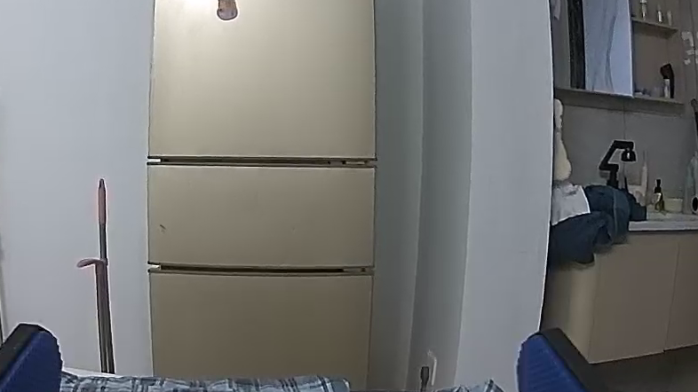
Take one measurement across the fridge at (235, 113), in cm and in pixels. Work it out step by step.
Actual size ≈ 51.8 cm
Edge pixels: (150, 113), (375, 113)
Apparent size = 375 - 150 = 225 px
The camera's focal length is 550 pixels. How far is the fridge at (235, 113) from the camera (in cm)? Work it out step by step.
Depth = focal length × actual size / apparent size = 550 × 51.8 / 225 = 126.6 cm
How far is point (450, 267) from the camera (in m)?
1.451
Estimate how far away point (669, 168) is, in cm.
176.5
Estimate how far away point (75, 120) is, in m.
1.731
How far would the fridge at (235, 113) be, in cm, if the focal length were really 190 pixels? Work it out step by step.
Depth = focal length × actual size / apparent size = 190 × 51.8 / 225 = 43.7 cm
